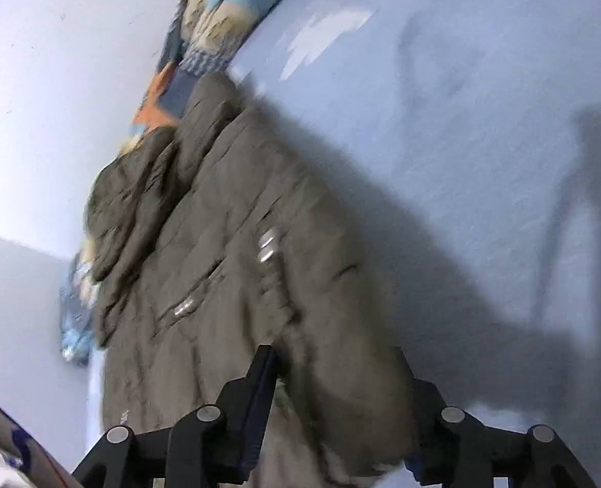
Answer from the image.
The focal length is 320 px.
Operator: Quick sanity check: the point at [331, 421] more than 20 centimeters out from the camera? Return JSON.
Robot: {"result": false}
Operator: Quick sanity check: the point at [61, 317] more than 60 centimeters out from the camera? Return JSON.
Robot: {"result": true}
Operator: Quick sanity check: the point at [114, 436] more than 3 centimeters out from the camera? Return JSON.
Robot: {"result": true}
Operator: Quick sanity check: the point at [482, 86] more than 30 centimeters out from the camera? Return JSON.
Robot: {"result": false}
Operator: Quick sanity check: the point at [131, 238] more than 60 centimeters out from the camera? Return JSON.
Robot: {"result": false}
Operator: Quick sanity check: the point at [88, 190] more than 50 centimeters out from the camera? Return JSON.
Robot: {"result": true}
